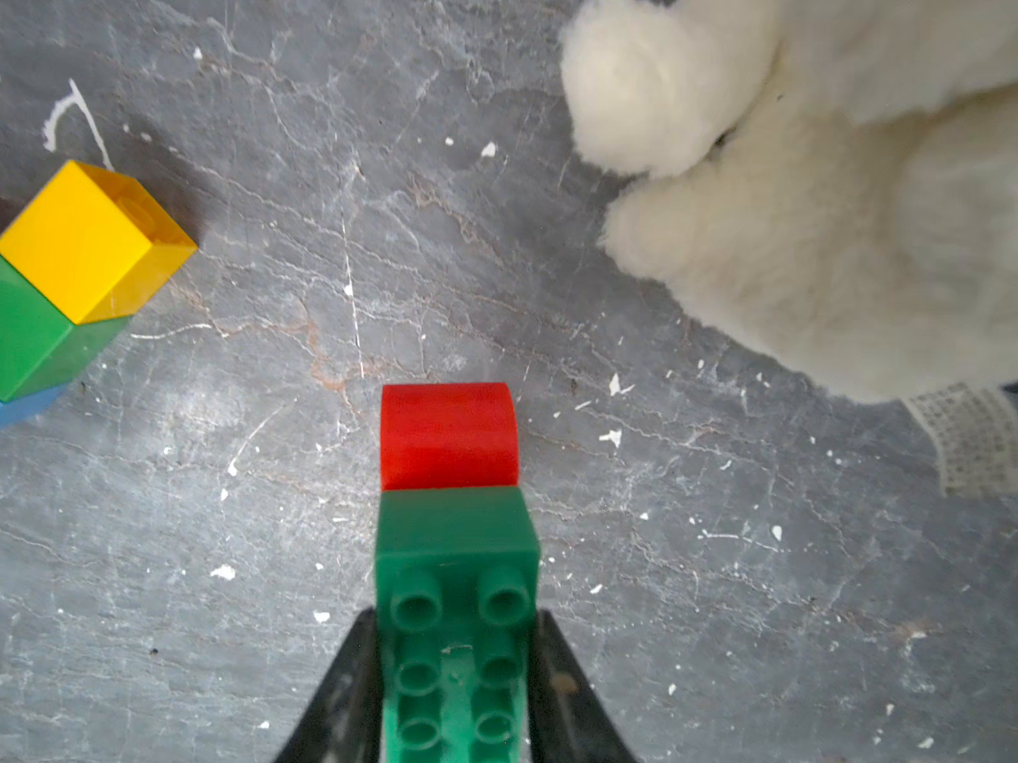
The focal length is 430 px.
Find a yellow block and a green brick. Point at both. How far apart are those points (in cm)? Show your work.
Yellow block: pixel (94, 241), depth: about 13.9 cm
Green brick: pixel (457, 556), depth: about 8.0 cm
Gap across the image: about 13.8 cm
Depth gap = 13.9 - 8.0 = 5.9 cm
Straight-line distance = sqrt(gap across the image^2 + depth gap^2) = sqrt(13.8^2 + 5.9^2) = 15.0 cm
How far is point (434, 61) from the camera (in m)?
0.163
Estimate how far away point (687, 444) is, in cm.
21.3
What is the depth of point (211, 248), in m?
0.172
